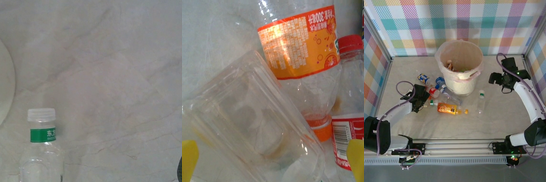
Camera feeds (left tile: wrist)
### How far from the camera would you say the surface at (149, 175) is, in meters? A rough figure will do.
Maybe 0.28 m.

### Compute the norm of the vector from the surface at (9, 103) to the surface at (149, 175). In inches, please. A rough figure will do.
Somewhere around 10 in.

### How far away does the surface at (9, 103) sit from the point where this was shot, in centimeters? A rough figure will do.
The camera is 29 cm from the surface at (9, 103).

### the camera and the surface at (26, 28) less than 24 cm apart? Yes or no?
no

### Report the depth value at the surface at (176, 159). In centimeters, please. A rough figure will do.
Estimated at 28 cm.

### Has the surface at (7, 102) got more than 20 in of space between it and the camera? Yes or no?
no

